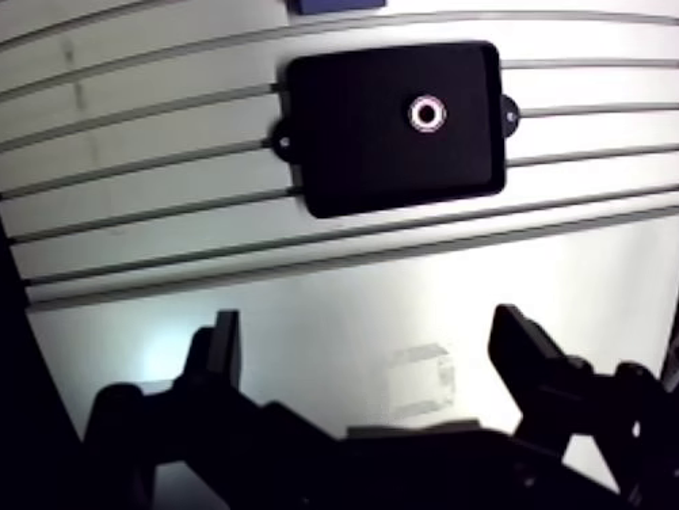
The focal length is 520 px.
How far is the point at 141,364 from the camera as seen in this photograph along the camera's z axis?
528 millimetres

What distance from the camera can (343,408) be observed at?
585 millimetres

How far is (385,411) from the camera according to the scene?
1.953 ft

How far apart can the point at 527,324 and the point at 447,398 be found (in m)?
0.475

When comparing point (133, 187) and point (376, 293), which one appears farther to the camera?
point (376, 293)

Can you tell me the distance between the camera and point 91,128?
0.442 meters

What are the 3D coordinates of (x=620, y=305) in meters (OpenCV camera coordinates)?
(0.355, 0.062, 0.584)

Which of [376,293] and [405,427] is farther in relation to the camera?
[405,427]

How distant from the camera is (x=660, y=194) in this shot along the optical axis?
0.547m

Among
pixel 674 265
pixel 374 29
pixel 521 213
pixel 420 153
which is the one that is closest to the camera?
pixel 374 29

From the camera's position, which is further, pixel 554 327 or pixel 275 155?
pixel 554 327

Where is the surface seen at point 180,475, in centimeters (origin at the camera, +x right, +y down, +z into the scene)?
(-19.7, 28.4, 60.2)

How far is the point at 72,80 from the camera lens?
0.423 metres

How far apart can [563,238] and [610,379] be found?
44.5 cm

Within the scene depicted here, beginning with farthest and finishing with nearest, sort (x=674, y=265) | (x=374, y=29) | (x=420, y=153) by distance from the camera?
(x=674, y=265) → (x=420, y=153) → (x=374, y=29)

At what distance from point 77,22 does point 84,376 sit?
1.249 feet

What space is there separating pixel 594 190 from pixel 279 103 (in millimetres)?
355

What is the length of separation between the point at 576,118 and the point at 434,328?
0.905 ft

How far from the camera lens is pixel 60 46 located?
0.406 metres

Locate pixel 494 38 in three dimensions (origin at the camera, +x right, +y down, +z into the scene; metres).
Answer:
(0.154, -0.207, 0.458)

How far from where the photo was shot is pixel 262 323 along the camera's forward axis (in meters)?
0.529

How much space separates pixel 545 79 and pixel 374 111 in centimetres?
18.6

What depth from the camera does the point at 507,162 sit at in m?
0.513
